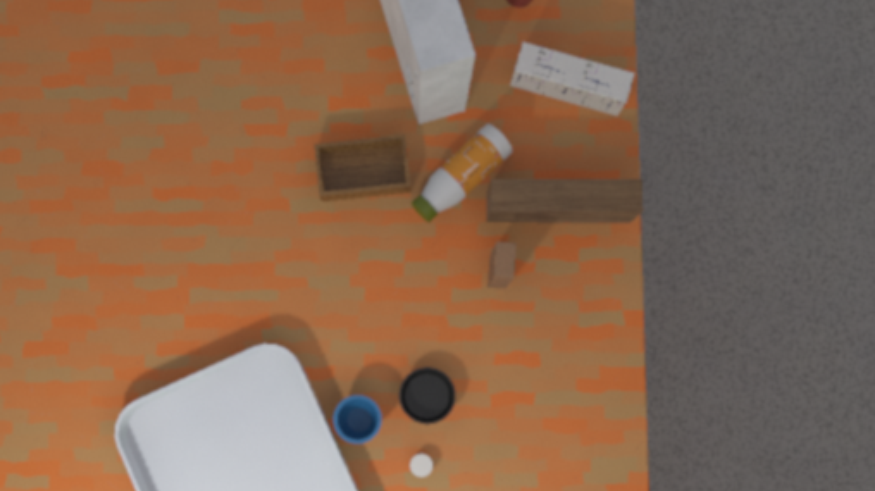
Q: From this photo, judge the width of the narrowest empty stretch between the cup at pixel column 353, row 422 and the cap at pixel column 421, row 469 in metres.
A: 0.050
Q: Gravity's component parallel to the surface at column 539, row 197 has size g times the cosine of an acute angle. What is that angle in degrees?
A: 90
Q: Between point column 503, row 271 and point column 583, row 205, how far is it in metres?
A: 0.117
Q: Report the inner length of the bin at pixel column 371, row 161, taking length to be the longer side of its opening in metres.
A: 0.093
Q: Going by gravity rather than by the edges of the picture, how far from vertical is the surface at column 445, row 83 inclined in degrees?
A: 0
